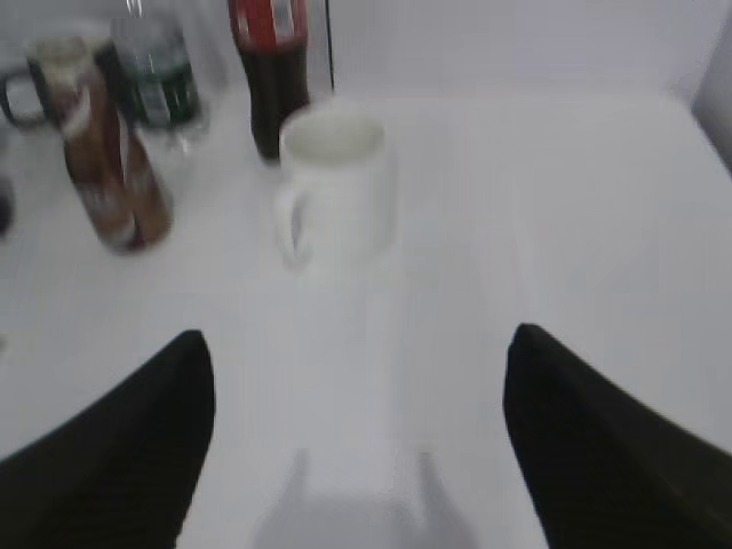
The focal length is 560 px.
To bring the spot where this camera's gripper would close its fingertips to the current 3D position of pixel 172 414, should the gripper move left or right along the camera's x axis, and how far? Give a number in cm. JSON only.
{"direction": "left", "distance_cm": 3.3}

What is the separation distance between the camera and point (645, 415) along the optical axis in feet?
0.272

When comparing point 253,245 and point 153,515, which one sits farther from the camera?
point 253,245

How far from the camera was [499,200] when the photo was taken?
1.572 feet

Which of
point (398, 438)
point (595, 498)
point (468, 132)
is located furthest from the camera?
point (468, 132)

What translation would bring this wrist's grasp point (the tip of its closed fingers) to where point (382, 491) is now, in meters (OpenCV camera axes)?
(0.009, 0.108, 0.196)

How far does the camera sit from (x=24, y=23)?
59.1 cm

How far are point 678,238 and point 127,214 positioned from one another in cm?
42.2

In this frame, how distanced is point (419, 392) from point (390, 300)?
3.03 inches

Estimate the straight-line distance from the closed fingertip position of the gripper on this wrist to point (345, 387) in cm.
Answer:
24.9

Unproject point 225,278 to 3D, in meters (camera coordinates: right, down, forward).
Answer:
(-0.109, 0.019, 0.430)

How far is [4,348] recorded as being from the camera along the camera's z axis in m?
0.392

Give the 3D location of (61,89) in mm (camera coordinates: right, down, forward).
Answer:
(-195, -104, 359)

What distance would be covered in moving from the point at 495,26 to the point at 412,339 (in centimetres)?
34.0

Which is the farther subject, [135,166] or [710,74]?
[710,74]

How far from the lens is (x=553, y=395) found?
95mm

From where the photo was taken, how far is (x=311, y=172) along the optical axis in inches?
14.81

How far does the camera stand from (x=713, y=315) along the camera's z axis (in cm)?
39.3

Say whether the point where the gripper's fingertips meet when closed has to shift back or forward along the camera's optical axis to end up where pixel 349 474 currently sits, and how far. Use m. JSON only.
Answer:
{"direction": "forward", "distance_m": 0.203}

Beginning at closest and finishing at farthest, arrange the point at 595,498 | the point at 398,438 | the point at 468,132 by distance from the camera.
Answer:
the point at 595,498
the point at 398,438
the point at 468,132

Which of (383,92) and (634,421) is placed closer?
(634,421)

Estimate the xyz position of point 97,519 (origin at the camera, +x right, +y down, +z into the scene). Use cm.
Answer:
(-3.4, 3.4, 7.2)

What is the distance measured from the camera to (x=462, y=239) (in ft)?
1.472

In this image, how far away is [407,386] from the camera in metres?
0.362

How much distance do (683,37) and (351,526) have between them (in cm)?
53.6

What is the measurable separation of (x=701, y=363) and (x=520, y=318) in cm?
11.5

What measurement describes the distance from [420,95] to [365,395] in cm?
36.2
